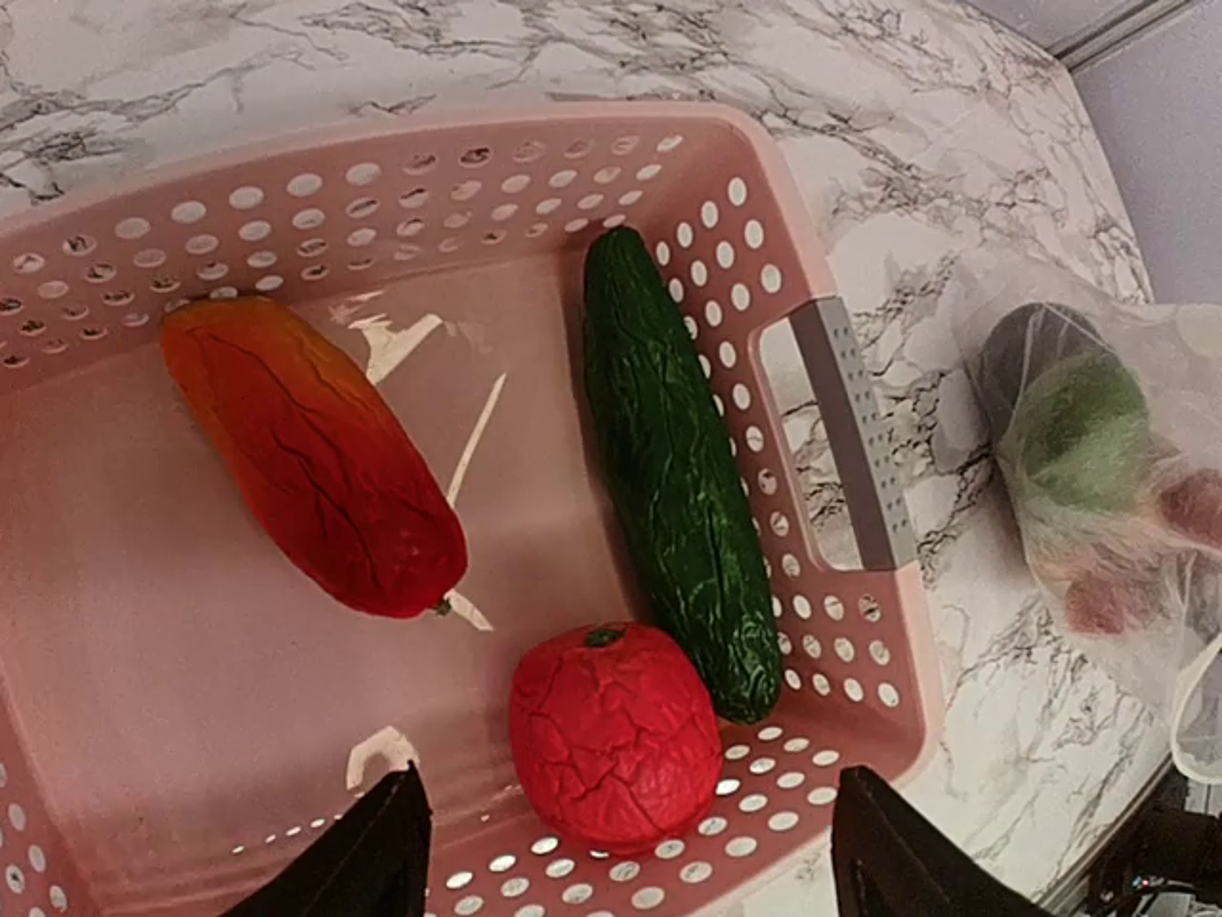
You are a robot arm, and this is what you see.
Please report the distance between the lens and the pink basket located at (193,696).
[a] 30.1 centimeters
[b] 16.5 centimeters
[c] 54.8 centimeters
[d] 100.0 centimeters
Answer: b
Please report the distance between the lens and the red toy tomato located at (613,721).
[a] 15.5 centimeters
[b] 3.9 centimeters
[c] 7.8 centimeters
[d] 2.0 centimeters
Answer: a
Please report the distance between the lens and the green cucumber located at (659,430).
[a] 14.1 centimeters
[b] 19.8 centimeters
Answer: b
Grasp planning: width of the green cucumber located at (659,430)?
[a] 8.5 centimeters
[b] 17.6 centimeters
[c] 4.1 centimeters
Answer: c
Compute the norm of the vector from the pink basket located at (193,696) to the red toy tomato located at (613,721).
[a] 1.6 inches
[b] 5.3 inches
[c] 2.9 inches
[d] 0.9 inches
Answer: b
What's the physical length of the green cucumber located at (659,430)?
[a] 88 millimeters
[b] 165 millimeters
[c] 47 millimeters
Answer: b
